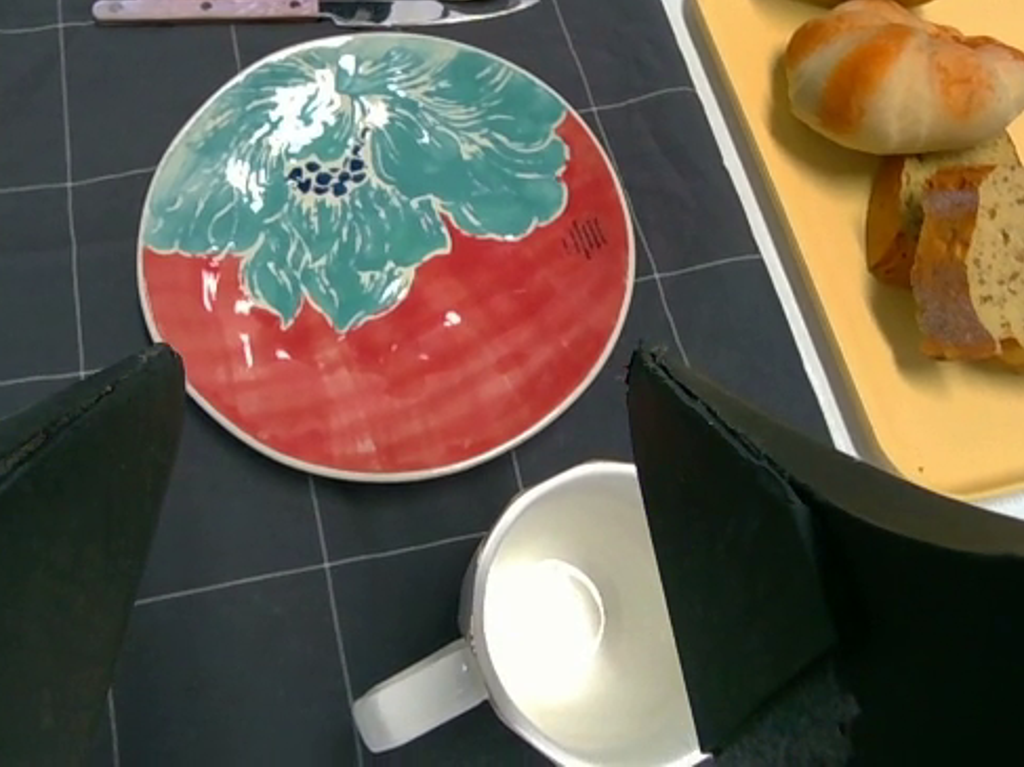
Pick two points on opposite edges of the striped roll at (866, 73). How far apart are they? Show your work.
Actual size ≈ 10.6 cm
Opposite edges: (787, 44), (1008, 126)
Size in the image = √((1008 - 787)² + (126 - 44)²) = 236 px
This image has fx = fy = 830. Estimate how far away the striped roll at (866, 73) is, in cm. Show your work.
Distance from the camera = focal length × actual size / size in the image = 830 × 10.6 / 236 = 37.3 cm
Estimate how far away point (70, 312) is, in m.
0.363
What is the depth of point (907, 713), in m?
0.072
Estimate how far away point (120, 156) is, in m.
0.396
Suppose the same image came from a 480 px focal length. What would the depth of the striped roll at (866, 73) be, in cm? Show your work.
Distance from the camera = focal length × actual size / size in the image = 480 × 10.6 / 236 = 21.6 cm
